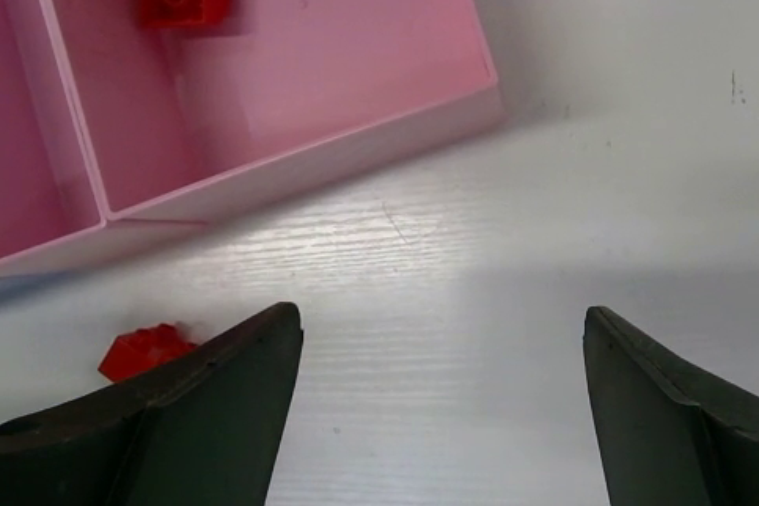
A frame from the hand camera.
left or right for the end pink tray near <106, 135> left
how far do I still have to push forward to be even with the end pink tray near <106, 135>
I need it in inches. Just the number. 3.8
